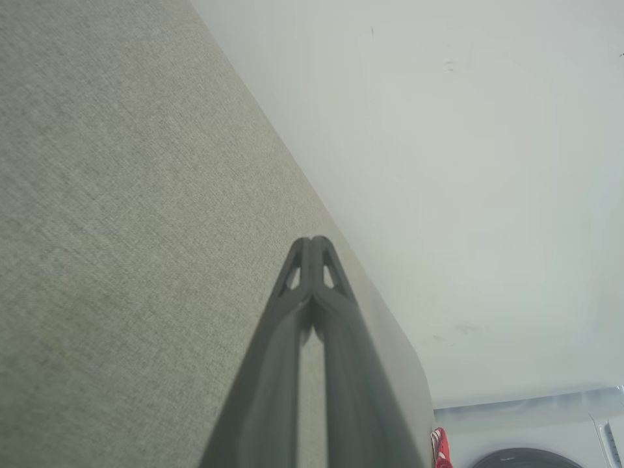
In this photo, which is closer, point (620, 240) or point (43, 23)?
point (43, 23)

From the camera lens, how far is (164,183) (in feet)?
0.685

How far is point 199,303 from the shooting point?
0.666ft

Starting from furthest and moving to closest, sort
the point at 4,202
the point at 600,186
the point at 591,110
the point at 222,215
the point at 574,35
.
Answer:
the point at 600,186 → the point at 591,110 → the point at 574,35 → the point at 222,215 → the point at 4,202

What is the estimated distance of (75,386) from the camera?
13.7 centimetres

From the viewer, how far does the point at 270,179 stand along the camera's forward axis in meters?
0.338

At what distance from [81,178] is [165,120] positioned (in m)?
0.085

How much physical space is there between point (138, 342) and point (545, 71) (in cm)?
64.8

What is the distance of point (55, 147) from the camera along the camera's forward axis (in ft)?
0.513

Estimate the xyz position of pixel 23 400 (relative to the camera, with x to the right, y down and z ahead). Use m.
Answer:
(-0.109, 0.063, 0.122)

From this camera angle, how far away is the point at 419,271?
0.781 meters

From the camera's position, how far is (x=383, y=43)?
0.487 m

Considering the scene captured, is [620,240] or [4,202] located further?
[620,240]

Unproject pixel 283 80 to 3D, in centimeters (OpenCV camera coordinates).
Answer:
(-4.9, -26.3, 54.1)

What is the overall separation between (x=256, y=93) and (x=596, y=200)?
707 mm

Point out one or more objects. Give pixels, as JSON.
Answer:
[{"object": "dark round door", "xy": [530, 455]}]

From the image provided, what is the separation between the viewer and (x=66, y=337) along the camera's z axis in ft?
0.456

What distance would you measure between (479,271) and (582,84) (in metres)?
0.439
